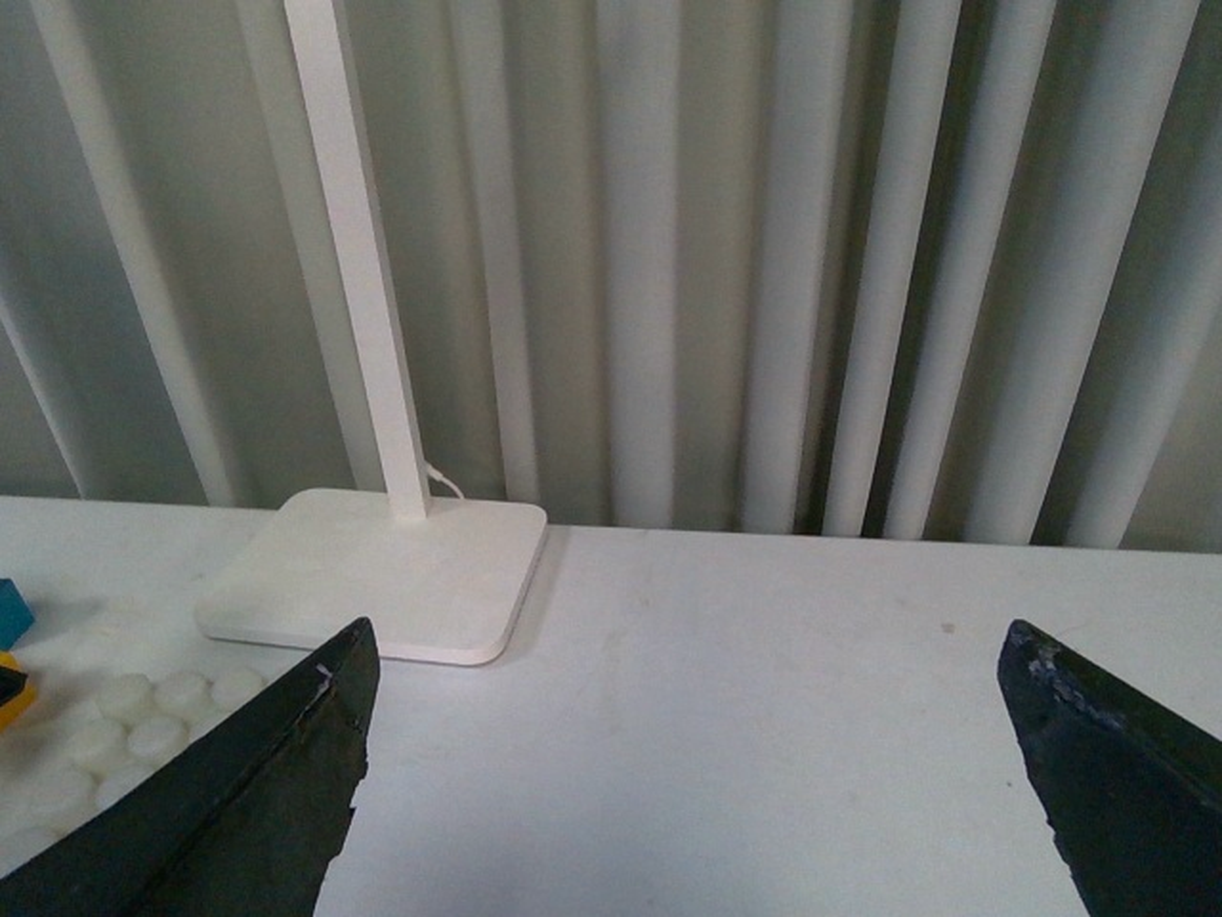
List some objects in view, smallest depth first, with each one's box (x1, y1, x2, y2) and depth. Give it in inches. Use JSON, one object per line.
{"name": "yellow and black object", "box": [0, 651, 36, 730], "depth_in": 17.2}
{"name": "blue box", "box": [0, 579, 34, 651], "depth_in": 20.3}
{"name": "white desk lamp", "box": [195, 0, 546, 665], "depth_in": 21.2}

